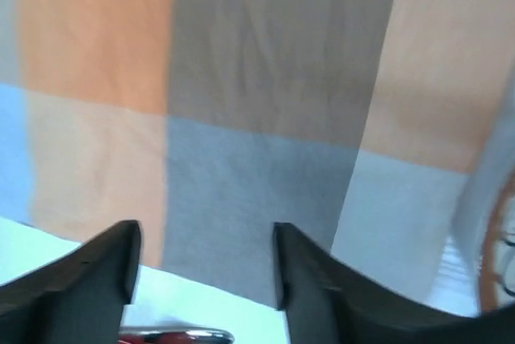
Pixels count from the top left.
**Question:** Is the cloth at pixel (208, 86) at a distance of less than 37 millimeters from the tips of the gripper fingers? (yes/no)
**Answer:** no

